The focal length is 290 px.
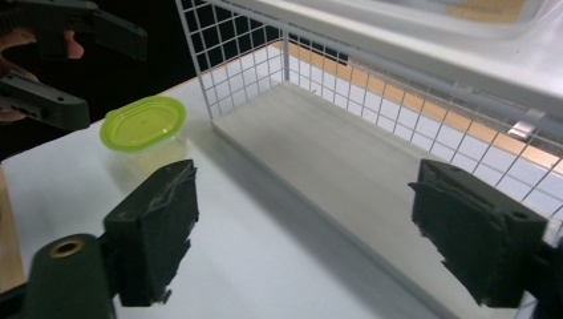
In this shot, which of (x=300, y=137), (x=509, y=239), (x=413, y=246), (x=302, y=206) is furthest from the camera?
(x=300, y=137)

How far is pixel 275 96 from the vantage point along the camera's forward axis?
0.458 meters

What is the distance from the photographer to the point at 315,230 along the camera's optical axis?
30.3cm

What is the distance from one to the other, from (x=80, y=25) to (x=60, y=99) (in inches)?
3.34

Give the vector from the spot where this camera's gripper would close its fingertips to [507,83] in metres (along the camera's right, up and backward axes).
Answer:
(0.087, 0.039, -0.009)

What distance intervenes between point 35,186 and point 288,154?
331mm

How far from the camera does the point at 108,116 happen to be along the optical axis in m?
0.371

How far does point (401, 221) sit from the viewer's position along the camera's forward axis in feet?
0.940

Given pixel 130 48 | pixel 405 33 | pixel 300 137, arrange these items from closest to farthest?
1. pixel 405 33
2. pixel 130 48
3. pixel 300 137

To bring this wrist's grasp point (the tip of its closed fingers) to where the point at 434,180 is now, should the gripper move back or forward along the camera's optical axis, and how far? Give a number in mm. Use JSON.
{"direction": "back", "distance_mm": 26}

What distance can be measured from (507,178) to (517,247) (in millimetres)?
335

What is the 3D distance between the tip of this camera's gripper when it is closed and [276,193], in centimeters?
23.2

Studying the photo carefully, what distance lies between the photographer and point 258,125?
40.8 cm

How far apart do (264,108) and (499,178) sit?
311mm

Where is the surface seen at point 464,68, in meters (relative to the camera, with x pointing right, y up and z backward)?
(0.084, 0.041, -0.131)

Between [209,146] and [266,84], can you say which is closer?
[209,146]

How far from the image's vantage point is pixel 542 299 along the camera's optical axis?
0.204 ft

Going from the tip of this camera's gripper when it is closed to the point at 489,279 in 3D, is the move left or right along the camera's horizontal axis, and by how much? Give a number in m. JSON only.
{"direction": "right", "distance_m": 0.041}

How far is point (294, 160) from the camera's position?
1.170 feet

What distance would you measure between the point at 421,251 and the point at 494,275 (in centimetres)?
21.8

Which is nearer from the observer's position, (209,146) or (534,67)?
(534,67)

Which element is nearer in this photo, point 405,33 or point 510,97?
point 510,97

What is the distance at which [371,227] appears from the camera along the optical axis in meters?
0.283

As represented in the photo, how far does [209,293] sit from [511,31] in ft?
0.949

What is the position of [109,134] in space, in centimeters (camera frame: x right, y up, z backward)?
(-20.7, 2.9, -34.7)

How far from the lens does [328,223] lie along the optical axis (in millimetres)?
307

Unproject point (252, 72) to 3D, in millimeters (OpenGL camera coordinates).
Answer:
(-52, 160, -534)
